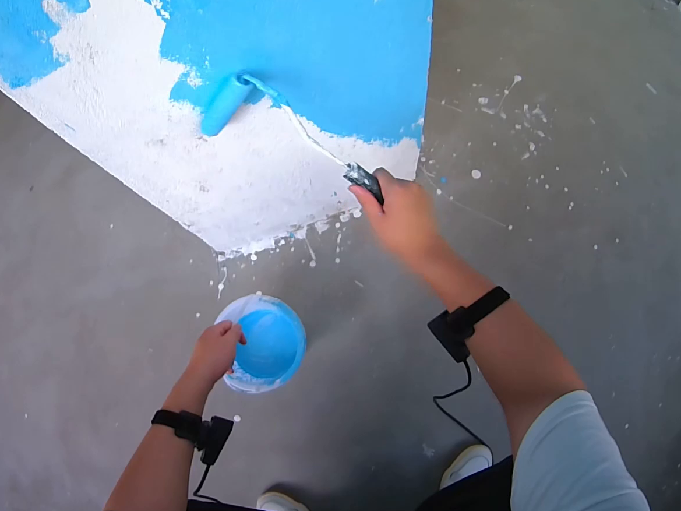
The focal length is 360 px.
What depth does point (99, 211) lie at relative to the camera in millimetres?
874

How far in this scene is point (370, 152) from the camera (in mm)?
606

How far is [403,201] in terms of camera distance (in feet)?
1.47

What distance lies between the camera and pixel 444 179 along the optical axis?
813mm

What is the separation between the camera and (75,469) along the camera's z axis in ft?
2.31

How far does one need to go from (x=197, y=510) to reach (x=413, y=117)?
755 millimetres

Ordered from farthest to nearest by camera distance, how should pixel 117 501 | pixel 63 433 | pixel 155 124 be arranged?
1. pixel 63 433
2. pixel 155 124
3. pixel 117 501

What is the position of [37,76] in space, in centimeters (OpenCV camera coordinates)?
(-29.1, -18.0, 22.8)

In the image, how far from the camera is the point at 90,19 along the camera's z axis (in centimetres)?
20.9

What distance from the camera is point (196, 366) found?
43.3cm

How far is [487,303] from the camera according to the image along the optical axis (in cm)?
39.6

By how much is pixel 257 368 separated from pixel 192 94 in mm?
520

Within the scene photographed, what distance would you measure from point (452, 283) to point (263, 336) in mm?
429

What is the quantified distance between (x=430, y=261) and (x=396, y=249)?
0.150 feet

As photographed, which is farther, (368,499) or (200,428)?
(368,499)

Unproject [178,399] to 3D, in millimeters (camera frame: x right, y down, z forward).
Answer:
(-193, 184, 391)

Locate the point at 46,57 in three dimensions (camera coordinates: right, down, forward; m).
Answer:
(-0.269, -0.190, 0.215)

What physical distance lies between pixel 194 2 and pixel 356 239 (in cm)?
59.6

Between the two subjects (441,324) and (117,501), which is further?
(441,324)

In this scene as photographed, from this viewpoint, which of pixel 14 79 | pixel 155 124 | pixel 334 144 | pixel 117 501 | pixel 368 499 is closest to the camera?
pixel 14 79

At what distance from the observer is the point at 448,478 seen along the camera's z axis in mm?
619

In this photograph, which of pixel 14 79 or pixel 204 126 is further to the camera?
pixel 204 126

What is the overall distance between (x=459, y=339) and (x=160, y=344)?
68.6 centimetres
